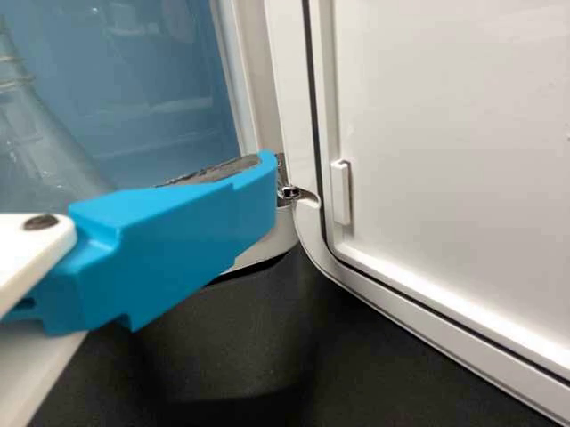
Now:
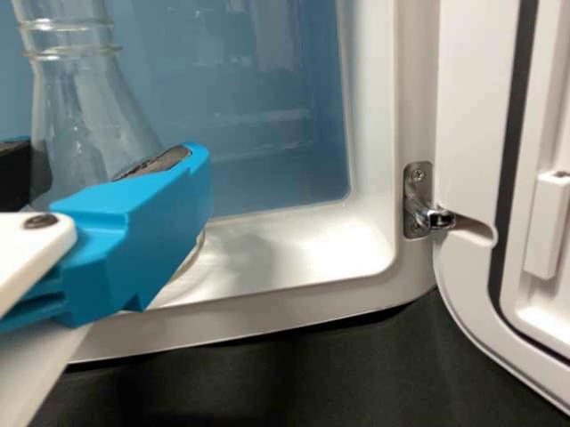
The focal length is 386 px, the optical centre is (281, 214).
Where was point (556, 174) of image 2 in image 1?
[340, 162]
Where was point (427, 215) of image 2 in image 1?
[283, 190]
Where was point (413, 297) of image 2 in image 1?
[286, 249]
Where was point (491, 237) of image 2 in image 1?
[317, 202]
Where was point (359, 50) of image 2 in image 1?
[232, 69]
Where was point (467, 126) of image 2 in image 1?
[295, 131]
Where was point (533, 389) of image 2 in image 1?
[354, 295]
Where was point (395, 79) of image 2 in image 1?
[251, 98]
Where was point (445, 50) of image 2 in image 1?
[277, 81]
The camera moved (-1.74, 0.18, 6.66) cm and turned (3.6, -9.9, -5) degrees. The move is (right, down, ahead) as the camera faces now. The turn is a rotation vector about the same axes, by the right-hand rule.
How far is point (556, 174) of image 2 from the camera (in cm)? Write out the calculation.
Match in image 1: (340, 162)
Lens distortion: small
With the camera's turn undone = (340, 162) rotated by (-3.6, 9.9, 5) degrees = (414, 193)
Shift in x = 414 - 556 = -142 px
Pixels from centre = 414 - 281 = 133 px
Depth = (focal length * move right - pixels from centre * move ahead) / shift = (386 * (-1.74) - 133 * 6.66) / (-142) = (-671.64 - 885.78) / (-142) = -1557.42 / (-142) = 11.0 cm
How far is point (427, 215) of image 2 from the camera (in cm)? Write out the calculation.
Match in image 1: (283, 190)
Lens distortion: small
With the camera's turn undone = (283, 190) rotated by (-3.6, 9.9, 5) degrees = (351, 217)
Shift in x = 351 - 427 = -76 px
Pixels from centre = 351 - 281 = 70 px
Depth = (focal length * move right - pixels from centre * move ahead) / shift = (386 * (-1.74) - 70 * 6.66) / (-76) = (-671.64 - 466.2) / (-76) = -1137.84 / (-76) = 15.0 cm
